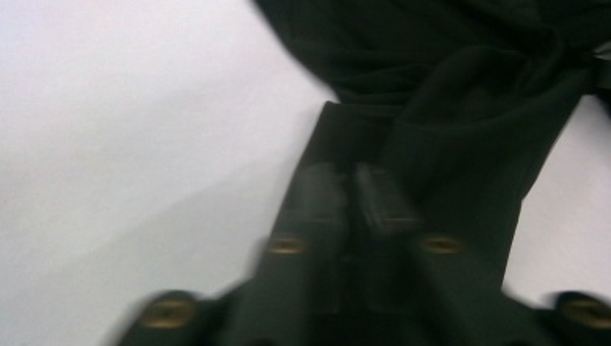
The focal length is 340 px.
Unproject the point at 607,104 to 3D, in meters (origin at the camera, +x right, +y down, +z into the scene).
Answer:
(0.221, -0.050, 0.243)

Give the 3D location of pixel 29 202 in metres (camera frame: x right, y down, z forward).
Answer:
(-0.105, 0.011, 0.130)

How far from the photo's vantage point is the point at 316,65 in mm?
200

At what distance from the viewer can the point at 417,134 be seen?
176 mm

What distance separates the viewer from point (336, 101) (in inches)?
7.47

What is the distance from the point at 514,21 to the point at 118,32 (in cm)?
26.6

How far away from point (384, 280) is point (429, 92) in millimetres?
149

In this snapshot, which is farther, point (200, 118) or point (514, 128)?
point (514, 128)

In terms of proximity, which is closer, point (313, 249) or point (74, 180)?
point (313, 249)

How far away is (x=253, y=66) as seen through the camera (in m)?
0.189

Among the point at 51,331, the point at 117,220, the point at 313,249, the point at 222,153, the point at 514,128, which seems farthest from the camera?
the point at 514,128

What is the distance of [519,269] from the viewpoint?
162mm

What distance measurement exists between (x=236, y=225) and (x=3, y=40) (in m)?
0.144

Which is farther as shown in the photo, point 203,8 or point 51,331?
point 203,8

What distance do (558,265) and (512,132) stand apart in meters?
0.075

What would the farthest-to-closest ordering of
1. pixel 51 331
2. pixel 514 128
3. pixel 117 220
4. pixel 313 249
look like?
pixel 514 128 → pixel 117 220 → pixel 51 331 → pixel 313 249

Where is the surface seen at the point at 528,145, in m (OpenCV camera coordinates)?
(0.133, -0.016, 0.200)

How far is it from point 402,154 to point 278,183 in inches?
2.52

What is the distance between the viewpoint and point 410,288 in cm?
7.1

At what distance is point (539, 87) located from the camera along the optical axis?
0.728 feet

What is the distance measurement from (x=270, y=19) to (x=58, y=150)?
0.137 meters

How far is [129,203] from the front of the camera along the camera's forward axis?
138 mm

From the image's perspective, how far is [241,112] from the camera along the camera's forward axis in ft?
0.565
